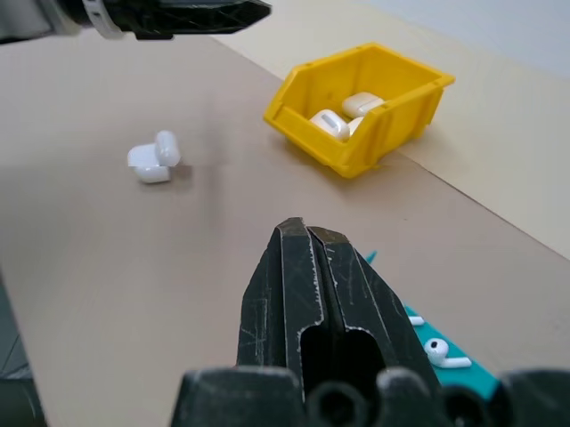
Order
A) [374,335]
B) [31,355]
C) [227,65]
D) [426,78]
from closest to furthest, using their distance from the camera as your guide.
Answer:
[374,335] → [31,355] → [426,78] → [227,65]

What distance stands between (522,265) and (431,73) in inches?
8.49

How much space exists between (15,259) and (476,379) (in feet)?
1.12

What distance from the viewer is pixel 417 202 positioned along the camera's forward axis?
1.084ft

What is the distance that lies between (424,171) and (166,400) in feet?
1.02

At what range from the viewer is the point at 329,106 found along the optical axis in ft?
1.37

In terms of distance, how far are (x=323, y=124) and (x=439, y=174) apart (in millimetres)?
132

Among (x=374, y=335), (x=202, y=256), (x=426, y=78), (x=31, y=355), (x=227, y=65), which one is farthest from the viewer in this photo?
(x=227, y=65)

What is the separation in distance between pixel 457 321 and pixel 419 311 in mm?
27

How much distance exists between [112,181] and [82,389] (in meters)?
0.19

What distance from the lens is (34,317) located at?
0.24m

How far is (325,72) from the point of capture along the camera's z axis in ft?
1.26

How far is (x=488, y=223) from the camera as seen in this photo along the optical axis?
317mm

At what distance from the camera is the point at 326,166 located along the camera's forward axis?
1.183 feet

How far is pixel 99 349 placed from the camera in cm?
22.8

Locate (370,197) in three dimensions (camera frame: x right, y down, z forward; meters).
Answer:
(0.084, -0.015, 0.332)

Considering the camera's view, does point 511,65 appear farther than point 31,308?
Yes

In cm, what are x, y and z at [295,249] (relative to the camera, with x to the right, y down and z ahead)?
(0.3, 0.7, 7.2)

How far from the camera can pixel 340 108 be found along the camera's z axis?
433 millimetres

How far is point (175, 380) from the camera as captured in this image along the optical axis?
21.8 centimetres

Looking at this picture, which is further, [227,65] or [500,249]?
[227,65]

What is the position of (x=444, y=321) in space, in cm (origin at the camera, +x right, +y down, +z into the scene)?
(11.6, 7.7, 24.6)

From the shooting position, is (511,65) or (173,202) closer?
(173,202)
